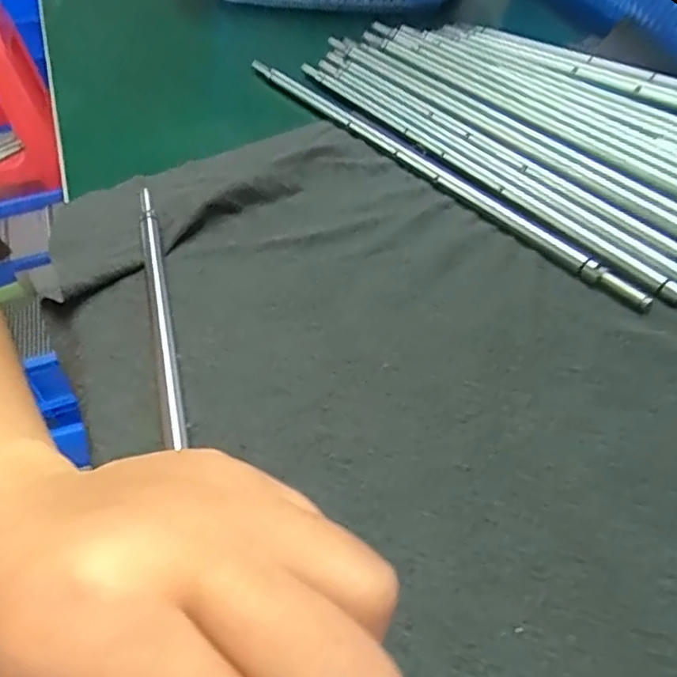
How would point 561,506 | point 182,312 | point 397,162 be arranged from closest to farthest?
point 561,506 < point 182,312 < point 397,162

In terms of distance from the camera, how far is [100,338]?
8.23 inches

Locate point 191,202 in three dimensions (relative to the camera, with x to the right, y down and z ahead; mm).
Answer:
(-66, -61, 264)

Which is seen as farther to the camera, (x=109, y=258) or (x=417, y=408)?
(x=109, y=258)

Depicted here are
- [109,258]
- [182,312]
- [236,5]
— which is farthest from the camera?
[236,5]

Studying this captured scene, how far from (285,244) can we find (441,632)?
158 millimetres

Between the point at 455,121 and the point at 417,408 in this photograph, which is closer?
the point at 417,408

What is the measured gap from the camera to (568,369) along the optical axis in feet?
0.624

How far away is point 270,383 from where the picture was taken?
192 millimetres

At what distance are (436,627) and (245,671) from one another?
6.1 centimetres

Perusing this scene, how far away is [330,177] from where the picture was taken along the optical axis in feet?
0.906

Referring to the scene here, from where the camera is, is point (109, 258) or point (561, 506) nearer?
point (561, 506)

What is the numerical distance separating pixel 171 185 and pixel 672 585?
251 mm

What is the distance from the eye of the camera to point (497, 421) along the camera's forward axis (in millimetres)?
178

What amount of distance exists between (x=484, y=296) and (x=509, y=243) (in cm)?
4.0

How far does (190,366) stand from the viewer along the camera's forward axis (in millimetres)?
195

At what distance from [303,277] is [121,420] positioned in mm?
87

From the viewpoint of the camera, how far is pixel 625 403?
180mm

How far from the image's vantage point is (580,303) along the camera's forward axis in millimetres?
213

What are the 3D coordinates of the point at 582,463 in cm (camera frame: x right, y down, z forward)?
(7.0, 3.6, 16.7)

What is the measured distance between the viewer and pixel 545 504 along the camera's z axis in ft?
0.518

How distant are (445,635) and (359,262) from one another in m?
0.142

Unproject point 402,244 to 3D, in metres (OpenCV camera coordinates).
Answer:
(0.027, -0.039, 0.241)
